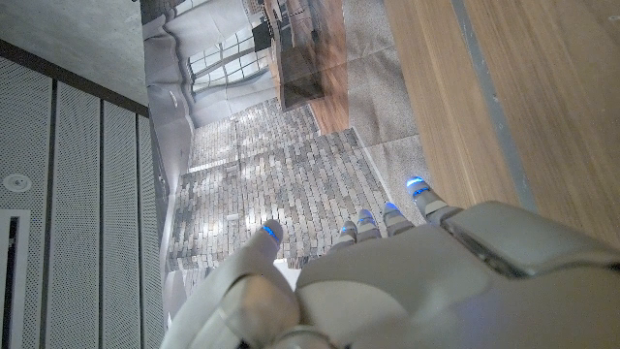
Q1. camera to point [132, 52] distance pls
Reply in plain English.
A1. The camera is separated from point [132, 52] by 1121 millimeters.

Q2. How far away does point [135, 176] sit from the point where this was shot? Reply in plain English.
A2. The distance between the lens and point [135, 176] is 1357 millimeters.

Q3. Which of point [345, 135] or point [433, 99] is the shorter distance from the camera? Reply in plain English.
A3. Depth-wise, of point [345, 135] and point [433, 99], the nearer is point [433, 99].

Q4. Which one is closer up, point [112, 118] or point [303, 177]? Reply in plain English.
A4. When point [112, 118] and point [303, 177] are compared by distance to the camera, the closer is point [303, 177].

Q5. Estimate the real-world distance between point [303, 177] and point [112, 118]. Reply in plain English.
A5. The estimated distance from point [112, 118] to point [303, 177] is 1452 millimeters.

